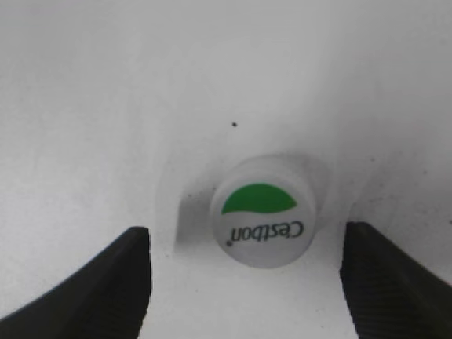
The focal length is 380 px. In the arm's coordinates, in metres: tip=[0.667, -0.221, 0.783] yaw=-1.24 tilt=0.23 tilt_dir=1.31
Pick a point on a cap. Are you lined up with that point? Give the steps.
Cap: pixel (264, 210)
Going straight down, the gripper lands at: (249, 254)
Gap right in the image ~ 0.006 m
Gap up in the image ~ 0.017 m
Image right, in the arm's axes = (cos(yaw), sin(yaw)) = (cos(-1.24), sin(-1.24)) = (0.325, -0.946)
Image up, in the arm's axes = (-sin(yaw), cos(yaw)) = (0.946, 0.325)
Move = gap right * image right + gap up * image up = 0.006 * (0.325, -0.946) + 0.017 * (0.946, 0.325) = (0.018, 0.000) m
Goal = tip + move = (0.667, -0.221) + (0.018, 0.000) = (0.685, -0.221) m
Length of the move = sqrt(0.018**2 + 0.000**2) = 0.018 m
Lined up (within 0.02 m)? 0.018 < 0.02, so yes
